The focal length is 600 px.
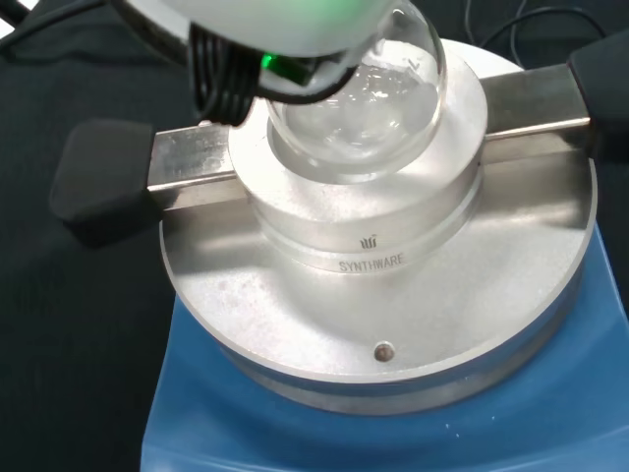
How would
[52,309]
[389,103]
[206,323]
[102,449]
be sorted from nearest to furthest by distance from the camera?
[389,103], [206,323], [102,449], [52,309]

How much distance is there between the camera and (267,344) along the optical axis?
0.18 metres

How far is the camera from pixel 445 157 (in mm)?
168

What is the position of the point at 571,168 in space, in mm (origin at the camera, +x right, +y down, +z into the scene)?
(80, -22, 191)

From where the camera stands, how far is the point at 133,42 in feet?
1.40

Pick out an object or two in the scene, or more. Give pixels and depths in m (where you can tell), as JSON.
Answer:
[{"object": "clear round-bottom flask", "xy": [363, 110]}, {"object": "silver block", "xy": [394, 296], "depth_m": 0.178}]

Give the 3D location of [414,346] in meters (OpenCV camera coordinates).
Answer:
(0.027, 0.031, 0.168)

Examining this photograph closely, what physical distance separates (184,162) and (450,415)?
0.12 m

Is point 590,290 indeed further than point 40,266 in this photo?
No

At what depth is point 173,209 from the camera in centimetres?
21.0

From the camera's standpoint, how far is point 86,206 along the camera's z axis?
185 millimetres

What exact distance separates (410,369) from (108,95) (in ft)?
1.02

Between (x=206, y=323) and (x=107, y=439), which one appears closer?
(x=206, y=323)

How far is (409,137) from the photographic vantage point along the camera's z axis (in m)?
0.17

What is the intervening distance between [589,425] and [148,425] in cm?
13.8

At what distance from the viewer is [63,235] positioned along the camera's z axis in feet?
1.08

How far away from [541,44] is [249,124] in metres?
0.24

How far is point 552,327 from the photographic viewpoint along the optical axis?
7.36 inches
